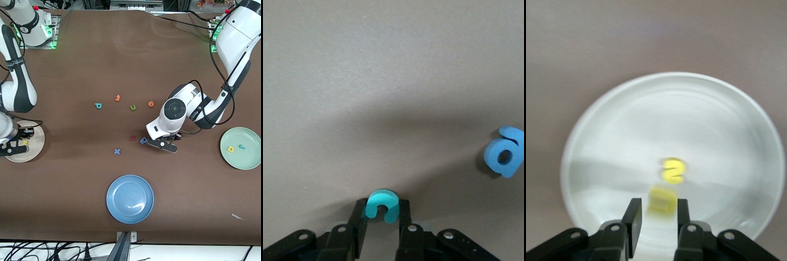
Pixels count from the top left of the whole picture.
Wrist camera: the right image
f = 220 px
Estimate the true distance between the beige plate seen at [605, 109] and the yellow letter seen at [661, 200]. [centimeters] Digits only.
9.1
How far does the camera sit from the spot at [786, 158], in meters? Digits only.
0.216
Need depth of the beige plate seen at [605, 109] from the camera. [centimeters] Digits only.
18.6
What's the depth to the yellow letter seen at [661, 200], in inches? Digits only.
7.5
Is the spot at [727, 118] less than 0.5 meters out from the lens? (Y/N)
Y
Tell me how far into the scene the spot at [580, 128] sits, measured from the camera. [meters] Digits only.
0.185
